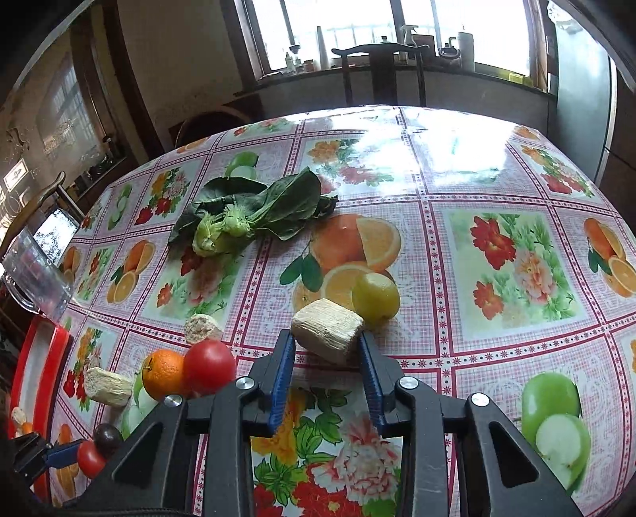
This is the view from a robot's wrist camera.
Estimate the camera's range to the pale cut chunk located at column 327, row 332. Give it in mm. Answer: About 109 mm
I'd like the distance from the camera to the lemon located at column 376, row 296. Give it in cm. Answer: About 12.2 cm
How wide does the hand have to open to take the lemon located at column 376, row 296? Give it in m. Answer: About 0.025 m
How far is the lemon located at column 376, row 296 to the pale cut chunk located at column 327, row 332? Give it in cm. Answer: About 3.2 cm
